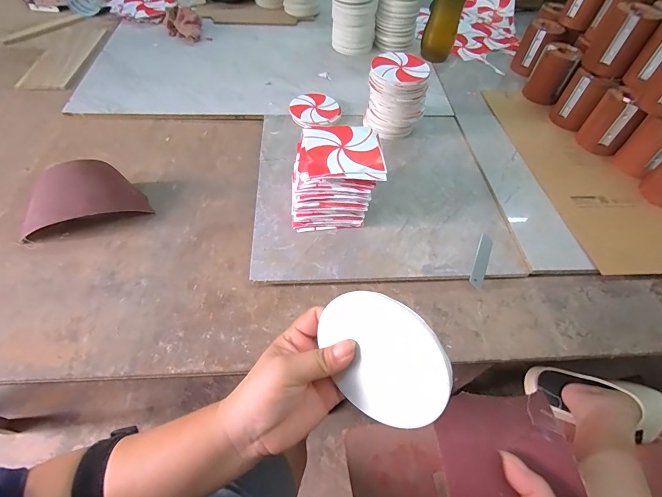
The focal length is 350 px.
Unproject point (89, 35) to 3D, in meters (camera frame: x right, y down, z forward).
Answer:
(-0.596, -0.527, 0.867)

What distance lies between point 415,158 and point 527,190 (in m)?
0.20

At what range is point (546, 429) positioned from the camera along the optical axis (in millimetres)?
272

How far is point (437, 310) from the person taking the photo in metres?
0.48

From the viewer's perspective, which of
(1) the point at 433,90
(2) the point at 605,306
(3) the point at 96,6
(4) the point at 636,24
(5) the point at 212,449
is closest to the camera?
(5) the point at 212,449

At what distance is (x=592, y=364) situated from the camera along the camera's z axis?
4.362ft

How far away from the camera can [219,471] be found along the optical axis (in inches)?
9.58

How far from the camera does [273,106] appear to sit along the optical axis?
73.1 cm

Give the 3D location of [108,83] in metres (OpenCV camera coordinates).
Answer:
(-0.468, -0.347, 0.737)

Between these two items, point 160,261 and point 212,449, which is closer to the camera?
point 212,449

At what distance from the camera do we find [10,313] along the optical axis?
1.480ft

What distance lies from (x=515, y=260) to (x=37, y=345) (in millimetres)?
644

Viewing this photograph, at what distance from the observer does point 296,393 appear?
241mm

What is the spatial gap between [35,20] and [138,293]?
935mm

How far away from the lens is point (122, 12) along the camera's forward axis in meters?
0.90

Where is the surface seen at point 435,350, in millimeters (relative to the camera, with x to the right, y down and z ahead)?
(63, 61, 211)

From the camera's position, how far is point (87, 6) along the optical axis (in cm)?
94.6

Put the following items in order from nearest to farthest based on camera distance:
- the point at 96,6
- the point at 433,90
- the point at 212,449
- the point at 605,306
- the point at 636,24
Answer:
the point at 212,449
the point at 605,306
the point at 636,24
the point at 433,90
the point at 96,6

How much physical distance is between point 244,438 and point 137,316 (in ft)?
0.95

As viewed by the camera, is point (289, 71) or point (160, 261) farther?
point (289, 71)

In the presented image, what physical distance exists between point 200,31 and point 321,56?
1.033 ft

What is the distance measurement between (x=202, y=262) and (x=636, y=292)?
633mm

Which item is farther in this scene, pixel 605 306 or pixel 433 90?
pixel 433 90
